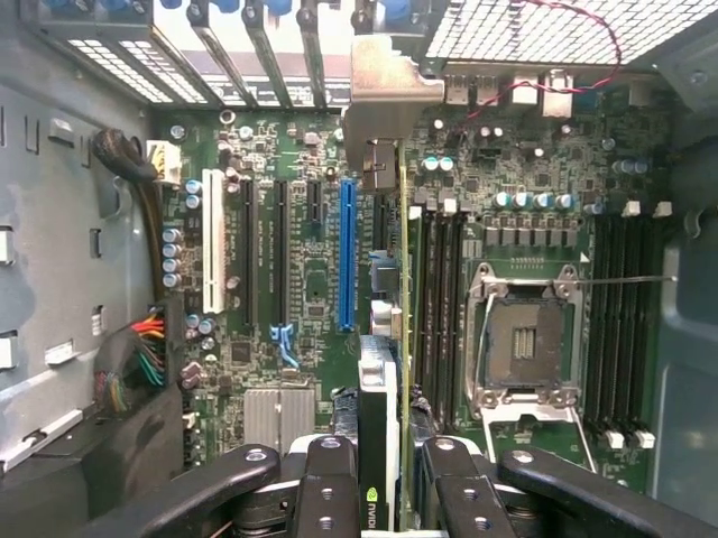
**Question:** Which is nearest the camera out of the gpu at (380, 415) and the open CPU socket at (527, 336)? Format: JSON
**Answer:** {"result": "gpu"}

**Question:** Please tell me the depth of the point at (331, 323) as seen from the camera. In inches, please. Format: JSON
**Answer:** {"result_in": 11.1}

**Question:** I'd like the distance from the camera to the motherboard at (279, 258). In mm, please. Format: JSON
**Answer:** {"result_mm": 277}

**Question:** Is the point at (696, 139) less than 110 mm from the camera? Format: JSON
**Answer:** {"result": false}

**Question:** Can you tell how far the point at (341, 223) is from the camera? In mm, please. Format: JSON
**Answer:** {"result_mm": 274}

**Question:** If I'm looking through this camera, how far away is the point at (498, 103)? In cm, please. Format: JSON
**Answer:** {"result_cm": 26.3}

